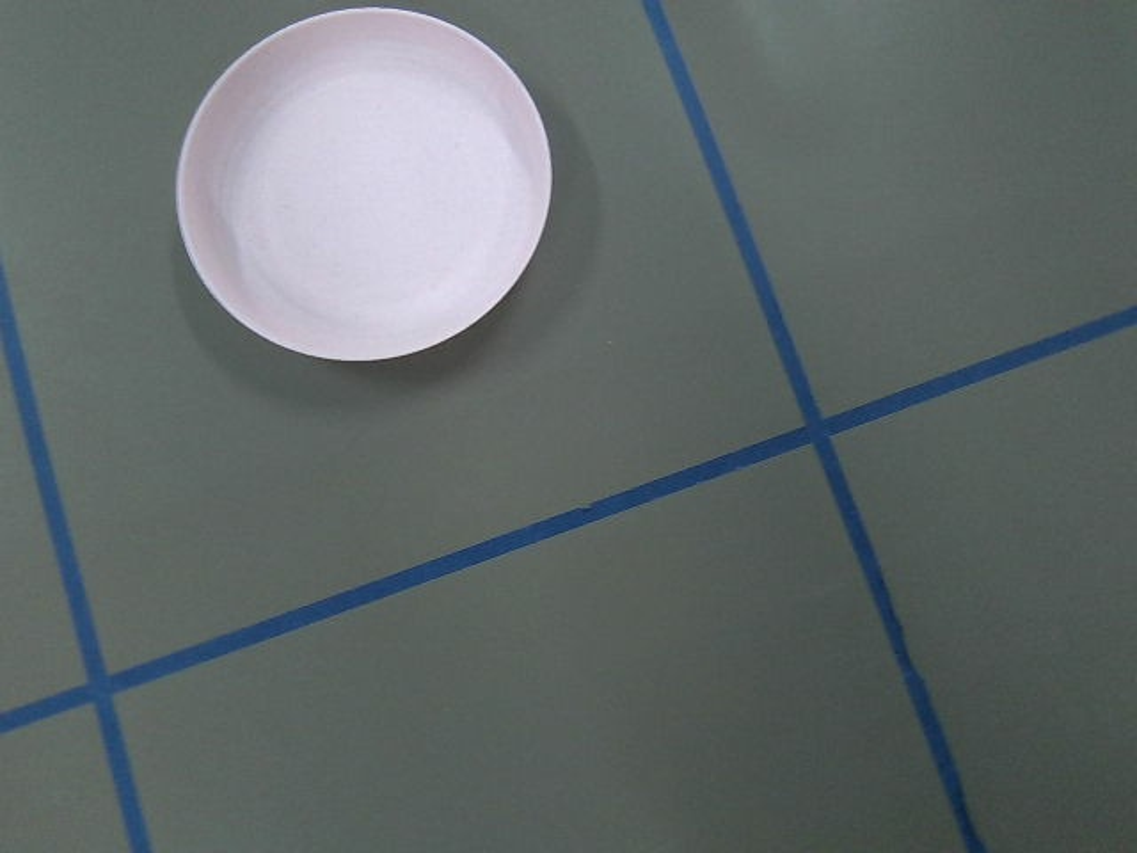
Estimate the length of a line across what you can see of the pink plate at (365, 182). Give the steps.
Physical size ≈ 20.1 cm
Edges: (176, 183), (551, 183)
Size in pixels = 551 − 176 = 375 px
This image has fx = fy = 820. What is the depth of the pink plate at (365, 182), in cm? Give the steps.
Distance from the camera = focal length × physical size ÷ size in pixels = 820 × 20.1 ÷ 375 = 44.0 cm
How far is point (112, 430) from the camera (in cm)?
44.7
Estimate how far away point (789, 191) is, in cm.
47.5
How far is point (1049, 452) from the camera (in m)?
0.459
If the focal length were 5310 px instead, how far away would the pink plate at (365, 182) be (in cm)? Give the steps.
Distance from the camera = focal length × physical size ÷ size in pixels = 5310 × 20.1 ÷ 375 = 284.6 cm
